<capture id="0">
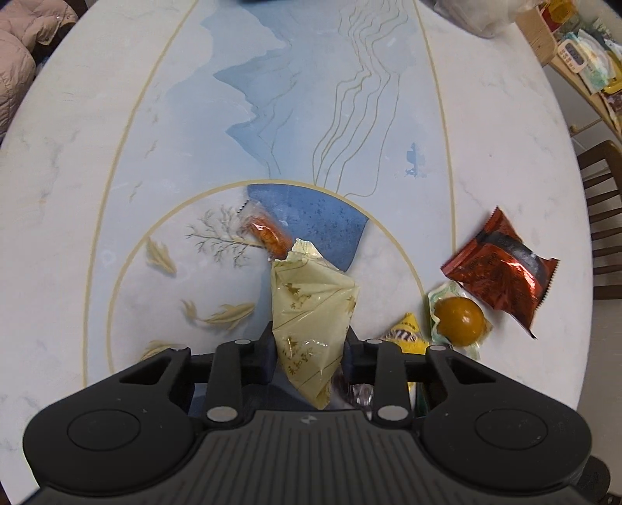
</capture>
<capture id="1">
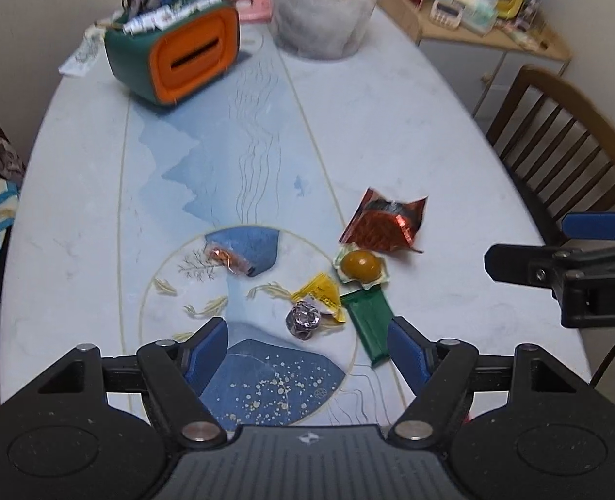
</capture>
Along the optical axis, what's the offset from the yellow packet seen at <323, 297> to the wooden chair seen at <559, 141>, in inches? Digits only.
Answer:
17.7
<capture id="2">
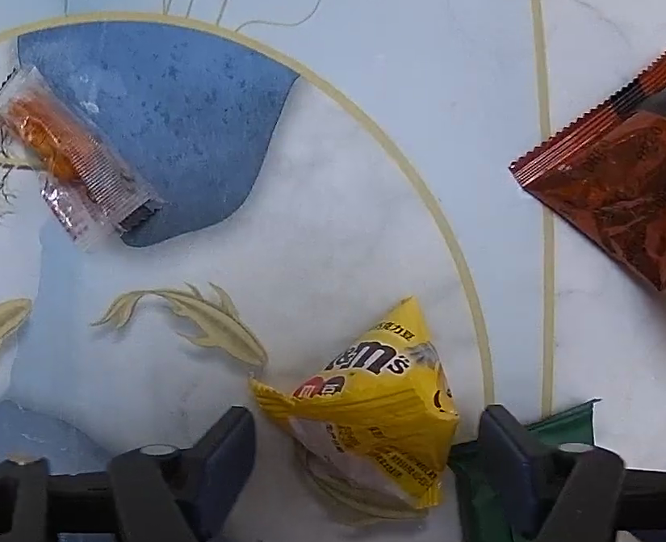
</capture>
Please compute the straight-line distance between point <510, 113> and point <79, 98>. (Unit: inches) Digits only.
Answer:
5.5
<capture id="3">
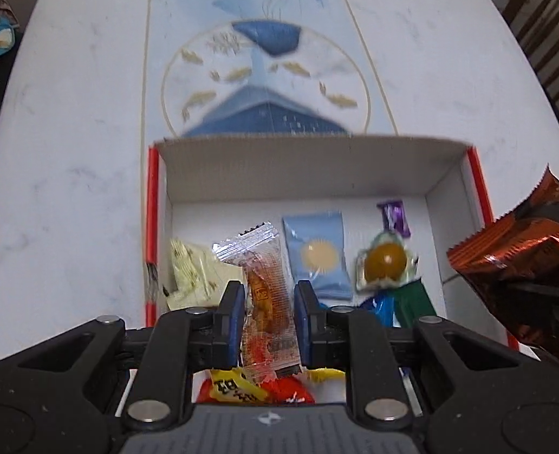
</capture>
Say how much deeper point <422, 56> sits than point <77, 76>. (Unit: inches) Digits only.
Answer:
3.1
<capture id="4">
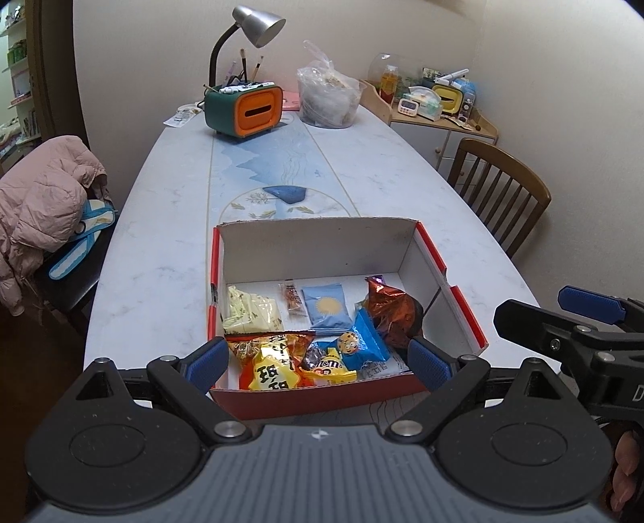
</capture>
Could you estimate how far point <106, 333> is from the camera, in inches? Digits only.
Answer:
13.5
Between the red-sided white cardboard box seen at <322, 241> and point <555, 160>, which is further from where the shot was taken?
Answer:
point <555, 160>
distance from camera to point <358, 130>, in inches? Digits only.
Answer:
36.5
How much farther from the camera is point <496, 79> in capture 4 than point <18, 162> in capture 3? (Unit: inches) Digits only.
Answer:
25.9
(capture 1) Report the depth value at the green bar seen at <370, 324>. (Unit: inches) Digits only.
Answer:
15.7
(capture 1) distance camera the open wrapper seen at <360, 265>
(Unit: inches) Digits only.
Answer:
16.3
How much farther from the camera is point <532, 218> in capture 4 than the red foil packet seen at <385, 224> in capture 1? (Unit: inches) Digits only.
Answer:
20.3
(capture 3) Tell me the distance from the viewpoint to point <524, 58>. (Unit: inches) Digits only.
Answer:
21.8
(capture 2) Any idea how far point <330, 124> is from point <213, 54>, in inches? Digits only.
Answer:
1.7
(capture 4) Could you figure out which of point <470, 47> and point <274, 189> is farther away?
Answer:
point <470, 47>
